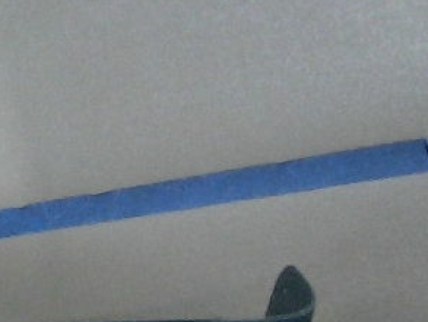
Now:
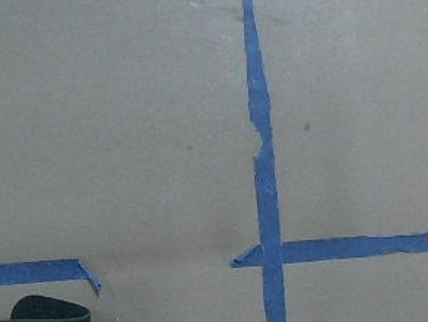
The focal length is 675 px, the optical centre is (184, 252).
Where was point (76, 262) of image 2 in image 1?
[421, 145]
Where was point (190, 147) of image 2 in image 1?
out of view
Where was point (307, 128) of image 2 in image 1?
out of view
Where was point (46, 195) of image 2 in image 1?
[363, 45]
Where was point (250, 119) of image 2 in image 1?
out of view
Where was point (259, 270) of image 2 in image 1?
out of view
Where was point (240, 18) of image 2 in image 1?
out of view
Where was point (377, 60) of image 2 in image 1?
out of view
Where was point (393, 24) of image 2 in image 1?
out of view
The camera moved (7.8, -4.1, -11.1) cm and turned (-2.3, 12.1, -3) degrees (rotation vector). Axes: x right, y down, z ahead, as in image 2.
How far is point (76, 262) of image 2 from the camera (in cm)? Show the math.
Match in image 1: (421, 145)
Lens distortion: small
With the camera's turn undone = (421, 145) rotated by (2.3, -12.1, 3) degrees = (277, 131)
Shift in x = 277 - 76 = 201 px
Pixels from centre = 277 - 184 = 93 px
Depth = (focal length × move right - pixels from centre × move ahead) / shift = (675 × 7.8 - 93 × (-11.1)) / 201 = (5265 - (-1032.3)) / 201 = 6297.3 / 201 = 31.3 cm
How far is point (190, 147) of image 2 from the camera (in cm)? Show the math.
Match in image 1: out of view, so can't triangulate
Depth ≈ 31.4 cm
